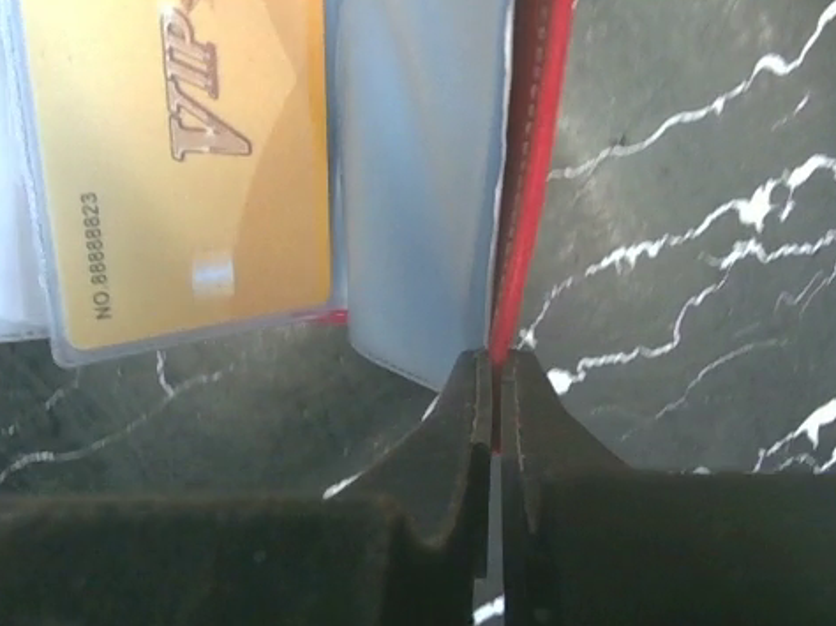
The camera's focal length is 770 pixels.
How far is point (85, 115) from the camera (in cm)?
13.5
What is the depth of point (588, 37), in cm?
18.4
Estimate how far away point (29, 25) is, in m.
0.127
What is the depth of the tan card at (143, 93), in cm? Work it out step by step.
Real size ≈ 5.3 cm
Edge pixels: (36, 107), (323, 70)
Size in the image = √((323 − 36)² + (107 − 70)²) = 289 px
Depth = focal length × real size / size in the image = 770 × 5.3 / 289 = 14.1 cm
